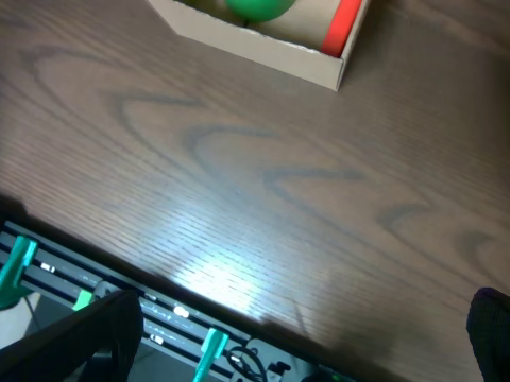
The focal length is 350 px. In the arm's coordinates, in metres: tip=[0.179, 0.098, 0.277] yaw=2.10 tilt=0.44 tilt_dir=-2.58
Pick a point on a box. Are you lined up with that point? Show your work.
Box: pixel (222, 31)
Going straight down, the gripper lands at: (309, 223)
Gap right in the picture ≈ -0.079 m
Gap up in the picture ≈ 0.183 m
Picture right, in the arm's axes = (cos(yaw), sin(yaw)) = (cos(2.10), sin(2.10)) = (-0.505, 0.863)
Picture up, in the arm's axes = (-sin(yaw), cos(yaw)) = (-0.863, -0.505)
Move = gap right × picture right + gap up × picture up = -0.079 × (-0.505, 0.863) + 0.183 × (-0.863, -0.505) = (-0.118, -0.161) m
Goal = tip + move = (0.179, 0.098) + (-0.118, -0.161) = (0.061, -0.063) m
Distance to move = √((-0.118)² + (-0.161)²) = 0.200 m
Lined up (within 0.02 m)? 0.200 ≥ 0.02, so no
